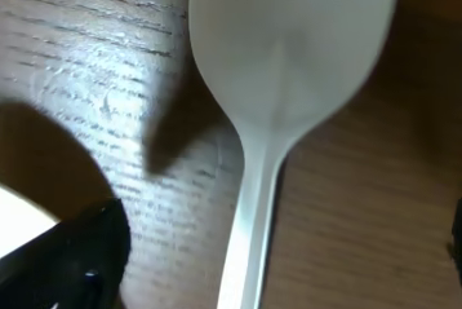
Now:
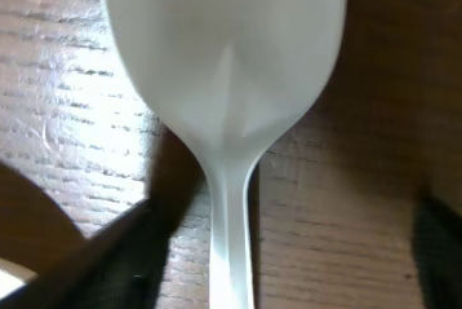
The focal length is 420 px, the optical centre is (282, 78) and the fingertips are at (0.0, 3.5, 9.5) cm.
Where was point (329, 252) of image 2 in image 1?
[332, 239]
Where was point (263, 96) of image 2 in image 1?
[307, 88]
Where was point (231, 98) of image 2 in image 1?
[280, 87]
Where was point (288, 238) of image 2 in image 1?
[299, 222]
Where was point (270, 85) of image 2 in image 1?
[314, 80]
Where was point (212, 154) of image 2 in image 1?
[254, 135]
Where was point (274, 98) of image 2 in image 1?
[316, 91]
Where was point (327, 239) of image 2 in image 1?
[332, 227]
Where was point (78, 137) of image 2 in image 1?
[131, 109]
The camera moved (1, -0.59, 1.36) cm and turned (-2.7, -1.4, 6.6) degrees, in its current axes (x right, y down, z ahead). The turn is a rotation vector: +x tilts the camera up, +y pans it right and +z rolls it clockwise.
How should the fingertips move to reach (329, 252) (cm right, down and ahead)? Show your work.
In image 1: (332, 239)
Lens distortion: small
Corrected for the turn = (332, 239) rotated by (2.7, 1.4, -6.6) degrees = (358, 210)
Shift in y = 210 - 252 = -42 px
Pixels from centre = 210 - 78 = 132 px
Depth = (focal length * move down - pixels from centre * move ahead) / shift = (420 * (-0.59) - 132 * 1.36) / (-42) = (-247.8 - 179.52) / (-42) = -427.32 / (-42) = 10.2 cm
Right of the camera = (x - centre x) * depth / focal length = (329 - 282) * 10.2 / 420 = 1.1 cm
Down from the camera = (y - centre y) * depth / focal length = (252 - 78) * 10.2 / 420 = 4.2 cm
Offset = (right, down, depth) - fingertips = (1.1, 4.2, 10.2) - (0.0, 3.5, 9.5) = (1.1, 0.7, 0.7) cm
Between the fingers? yes
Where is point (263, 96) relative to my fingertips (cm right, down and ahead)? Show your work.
In image 1: (307, 88)
Lens distortion: small
Corrected for the turn = (307, 88) rotated by (2.7, 1.4, -6.6) degrees = (317, 65)
Shift in x = 317 - 263 = 54 px
Pixels from centre = 317 - 282 = 35 px
Depth = (focal length * move right - pixels from centre * move ahead) / shift = (420 * 1 - 35 * 1.36) / 54 = (420 - 47.6) / 54 = 372.4 / 54 = 6.9 cm
Right of the camera = (x - centre x) * depth / focal length = (263 - 282) * 6.9 / 420 = -0.3 cm
Down from the camera = (y - centre y) * depth / focal length = (96 - 78) * 6.9 / 420 = 0.3 cm
Offset = (right, down, depth) - fingertips = (-0.3, 0.3, 6.9) - (0.0, 3.5, 9.5) = (-0.3, -3.2, -2.6) cm
Between the fingers? no
